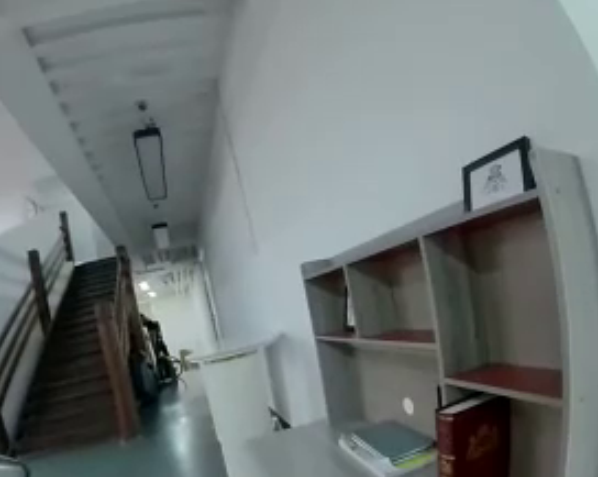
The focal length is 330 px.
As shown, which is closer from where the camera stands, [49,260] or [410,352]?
[410,352]

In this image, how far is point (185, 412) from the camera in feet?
10.195

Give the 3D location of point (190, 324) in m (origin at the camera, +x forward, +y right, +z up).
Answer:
(5.128, -1.781, -1.346)

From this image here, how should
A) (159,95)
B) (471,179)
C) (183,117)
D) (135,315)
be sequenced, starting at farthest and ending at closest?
(135,315) → (183,117) → (159,95) → (471,179)

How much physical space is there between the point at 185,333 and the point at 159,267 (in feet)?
3.968

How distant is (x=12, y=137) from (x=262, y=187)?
5.643 m

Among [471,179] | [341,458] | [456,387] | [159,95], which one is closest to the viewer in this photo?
[456,387]

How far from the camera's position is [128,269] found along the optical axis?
4.730 metres

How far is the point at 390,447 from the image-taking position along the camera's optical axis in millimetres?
833

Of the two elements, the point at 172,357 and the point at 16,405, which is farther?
the point at 172,357

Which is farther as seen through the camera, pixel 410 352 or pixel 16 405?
pixel 16 405

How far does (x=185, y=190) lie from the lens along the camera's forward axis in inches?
159.59

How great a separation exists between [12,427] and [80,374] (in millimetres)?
1027

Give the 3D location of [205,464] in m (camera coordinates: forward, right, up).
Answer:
(1.809, -0.608, -1.510)

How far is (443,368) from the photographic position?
2.082 feet

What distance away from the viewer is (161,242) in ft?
15.432

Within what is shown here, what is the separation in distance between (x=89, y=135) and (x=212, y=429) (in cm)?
280.2

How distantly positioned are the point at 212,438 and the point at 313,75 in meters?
2.517

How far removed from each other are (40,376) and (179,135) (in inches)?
131.58

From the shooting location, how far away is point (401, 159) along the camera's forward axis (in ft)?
3.143

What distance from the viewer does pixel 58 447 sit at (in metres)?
2.258

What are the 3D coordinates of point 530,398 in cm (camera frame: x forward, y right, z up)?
(45.5, 38.8, -22.2)

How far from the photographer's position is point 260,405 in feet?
5.160
